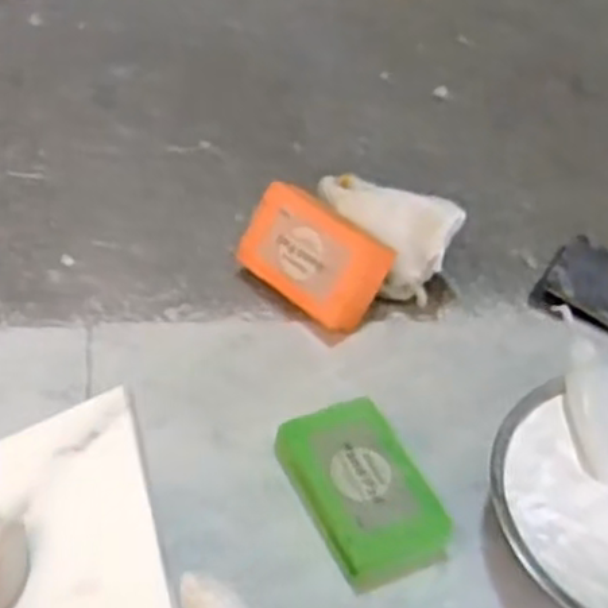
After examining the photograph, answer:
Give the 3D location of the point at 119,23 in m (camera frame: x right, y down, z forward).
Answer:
(-0.160, -0.240, 0.845)

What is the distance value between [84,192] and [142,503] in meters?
0.378

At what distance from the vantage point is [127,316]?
618 millimetres

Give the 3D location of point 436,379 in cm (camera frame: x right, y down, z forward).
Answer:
(8.3, 4.8, 61.1)

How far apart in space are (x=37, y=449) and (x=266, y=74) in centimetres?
48.1

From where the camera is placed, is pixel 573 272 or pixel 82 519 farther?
pixel 573 272

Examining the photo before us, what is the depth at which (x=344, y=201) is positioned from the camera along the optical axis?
63.8 cm

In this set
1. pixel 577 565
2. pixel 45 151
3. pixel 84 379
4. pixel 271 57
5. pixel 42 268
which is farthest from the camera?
pixel 271 57

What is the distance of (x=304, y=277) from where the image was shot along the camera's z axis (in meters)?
0.613

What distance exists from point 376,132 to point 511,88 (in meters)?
0.139

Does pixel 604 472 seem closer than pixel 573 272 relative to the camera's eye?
Yes

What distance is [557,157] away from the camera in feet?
2.617

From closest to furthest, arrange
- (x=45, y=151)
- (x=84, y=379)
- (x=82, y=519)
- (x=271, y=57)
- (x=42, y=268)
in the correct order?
(x=82, y=519) → (x=84, y=379) → (x=42, y=268) → (x=45, y=151) → (x=271, y=57)

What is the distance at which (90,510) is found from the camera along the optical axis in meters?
0.376

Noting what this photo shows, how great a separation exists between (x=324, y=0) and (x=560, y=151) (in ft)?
0.853

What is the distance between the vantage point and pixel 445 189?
0.751 metres

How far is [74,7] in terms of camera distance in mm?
856

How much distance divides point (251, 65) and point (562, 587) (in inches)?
19.96

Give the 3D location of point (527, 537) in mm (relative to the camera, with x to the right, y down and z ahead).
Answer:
(114, 119, 491)

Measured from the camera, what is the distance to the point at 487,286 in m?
0.687

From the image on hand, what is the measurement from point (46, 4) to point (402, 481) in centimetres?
56.3

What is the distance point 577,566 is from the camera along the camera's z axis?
0.489 meters
